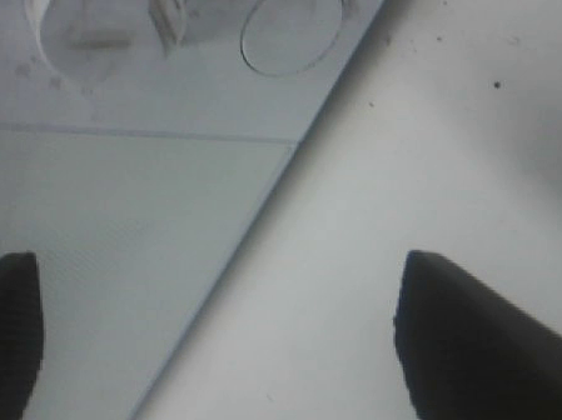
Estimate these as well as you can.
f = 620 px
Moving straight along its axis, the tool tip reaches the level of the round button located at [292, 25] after 90 millimetres.
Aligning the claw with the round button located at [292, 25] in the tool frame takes 25 millimetres to the right and 35 millimetres up.
